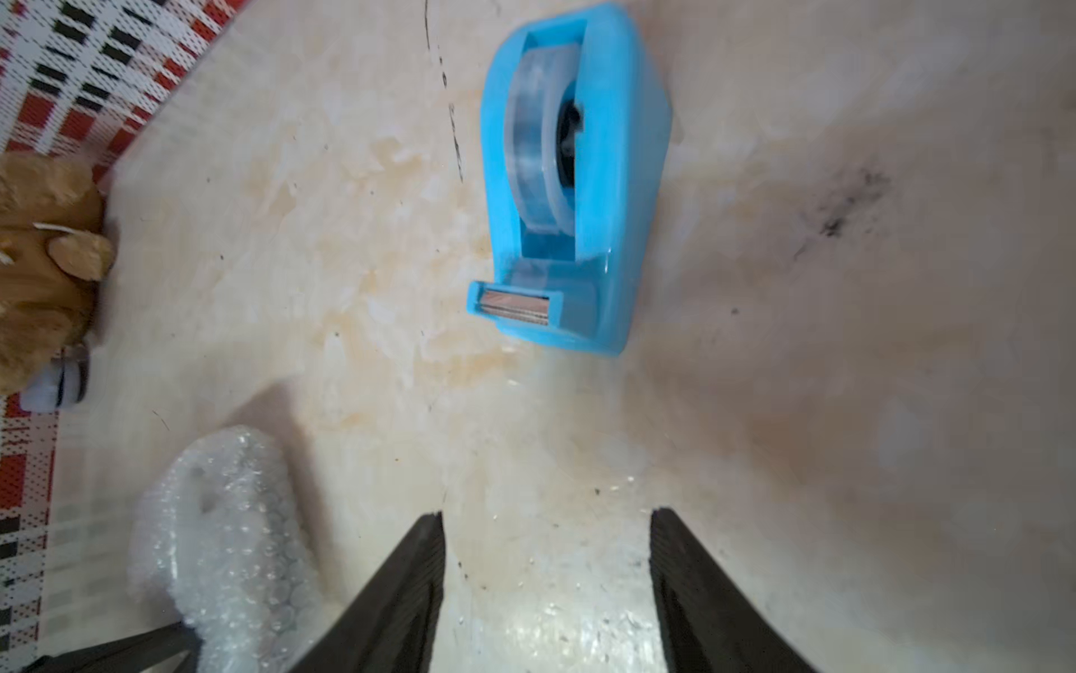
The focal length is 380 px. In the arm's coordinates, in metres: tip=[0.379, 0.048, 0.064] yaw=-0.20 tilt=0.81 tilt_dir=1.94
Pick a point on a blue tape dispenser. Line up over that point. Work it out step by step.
Blue tape dispenser: pixel (574, 186)
Spot straight below the gripper: (609, 504)
Offset right in the image: about 0.005 m (measured parallel to the ground, though from here the point appears left of the landing spot)
Offset up in the image: about 0.097 m
Image right, in the arm's axes = (cos(yaw), sin(yaw)) = (cos(-0.20), sin(-0.20)) = (0.980, -0.199)
Image up, in the arm's axes = (-sin(yaw), cos(yaw)) = (0.199, 0.980)
Move = offset right * image right + offset up * image up = 0.005 * (0.980, -0.199) + 0.097 * (0.199, 0.980) = (0.024, 0.094) m
New position = tip + move = (0.379, 0.048) + (0.024, 0.094) = (0.403, 0.142) m
Distance to move = sqrt(0.024^2 + 0.094^2) = 0.097 m
Lined up before moving (within 0.02 m)? 0.097 >= 0.02, so no
